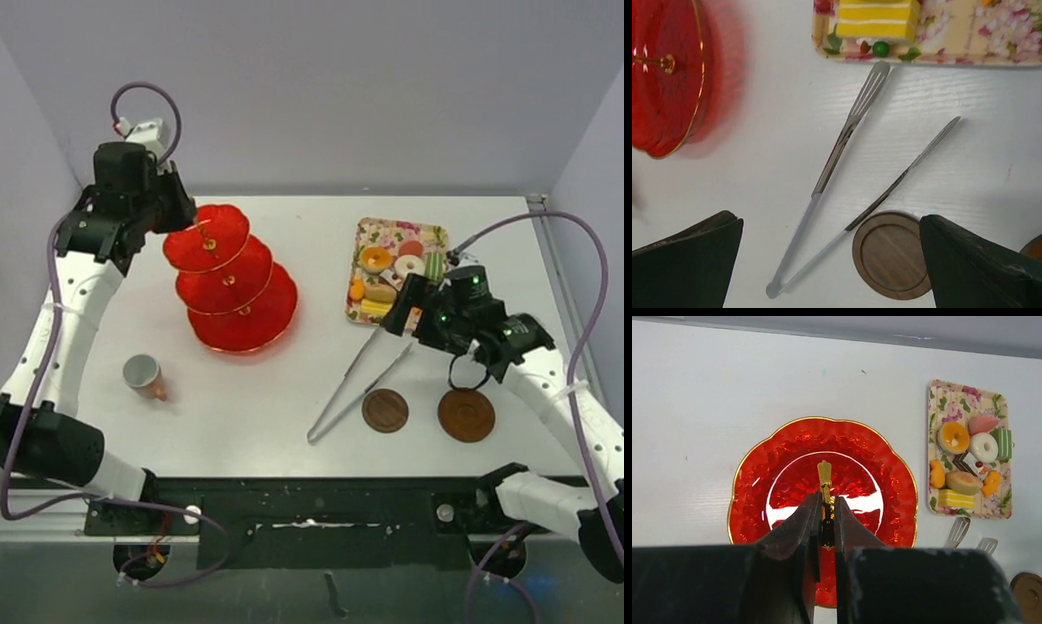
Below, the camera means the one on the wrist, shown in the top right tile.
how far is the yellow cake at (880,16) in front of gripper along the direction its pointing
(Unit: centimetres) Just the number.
18.6
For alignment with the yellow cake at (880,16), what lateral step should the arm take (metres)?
right by 0.039
